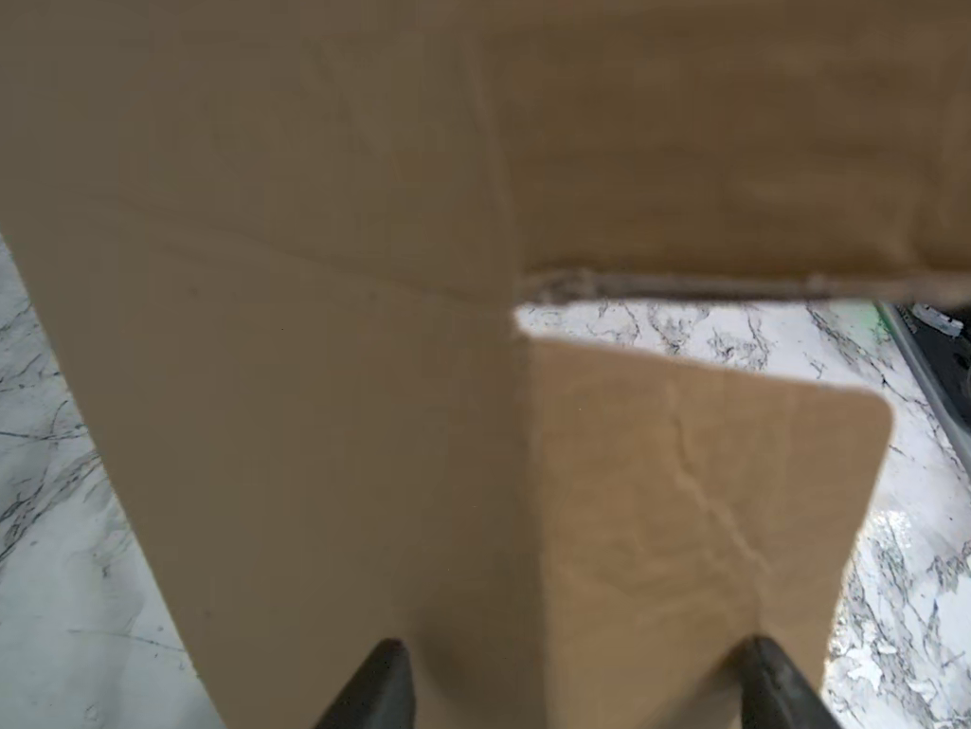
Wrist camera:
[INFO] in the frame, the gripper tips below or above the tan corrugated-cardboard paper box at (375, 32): below
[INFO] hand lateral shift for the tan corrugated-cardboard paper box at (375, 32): 0.7 inches left
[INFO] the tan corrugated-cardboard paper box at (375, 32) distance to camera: 2.2 inches
